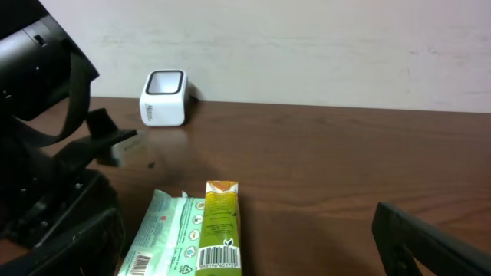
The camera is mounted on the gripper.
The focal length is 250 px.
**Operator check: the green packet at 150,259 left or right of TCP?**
It's left for the green packet at 150,259.

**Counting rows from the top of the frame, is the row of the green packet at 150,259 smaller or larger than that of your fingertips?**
The row number is larger for the green packet at 150,259.

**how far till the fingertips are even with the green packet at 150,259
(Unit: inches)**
Roughly 3.8 inches.

